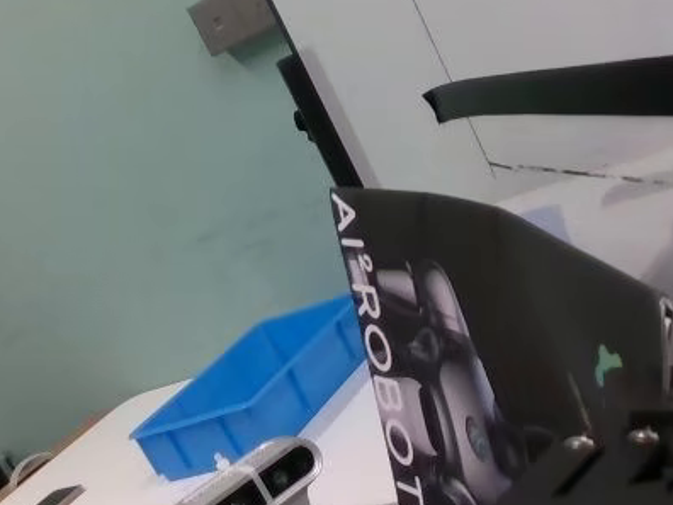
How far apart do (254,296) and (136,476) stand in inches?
15.12

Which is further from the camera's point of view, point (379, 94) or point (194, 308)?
point (194, 308)

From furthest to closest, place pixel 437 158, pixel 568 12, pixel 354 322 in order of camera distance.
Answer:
pixel 354 322, pixel 437 158, pixel 568 12

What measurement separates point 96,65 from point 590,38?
156.0cm

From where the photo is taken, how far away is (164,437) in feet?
4.713

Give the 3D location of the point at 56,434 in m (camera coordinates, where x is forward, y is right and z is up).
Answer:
(2.198, -0.577, -0.376)

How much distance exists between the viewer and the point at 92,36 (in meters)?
1.723

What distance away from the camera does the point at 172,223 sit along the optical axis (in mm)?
1820

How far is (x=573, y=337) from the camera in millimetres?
215

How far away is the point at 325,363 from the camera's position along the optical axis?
1467 mm

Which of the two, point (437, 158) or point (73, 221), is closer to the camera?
point (437, 158)

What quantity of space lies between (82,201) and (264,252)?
1.208ft

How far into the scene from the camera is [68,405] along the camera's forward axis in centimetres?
214.2

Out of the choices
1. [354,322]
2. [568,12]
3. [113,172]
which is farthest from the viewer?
[113,172]

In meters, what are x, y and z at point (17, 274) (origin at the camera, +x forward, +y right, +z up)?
(2.043, -0.613, -0.042)

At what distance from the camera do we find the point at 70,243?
194.8 cm

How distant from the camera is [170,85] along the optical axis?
1694mm

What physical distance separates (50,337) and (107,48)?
0.647m

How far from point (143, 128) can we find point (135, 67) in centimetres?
10.6

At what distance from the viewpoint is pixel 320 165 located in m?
1.635

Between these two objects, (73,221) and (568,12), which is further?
(73,221)

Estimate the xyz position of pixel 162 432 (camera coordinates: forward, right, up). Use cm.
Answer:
(143.2, -23.6, -24.5)

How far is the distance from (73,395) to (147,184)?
550mm
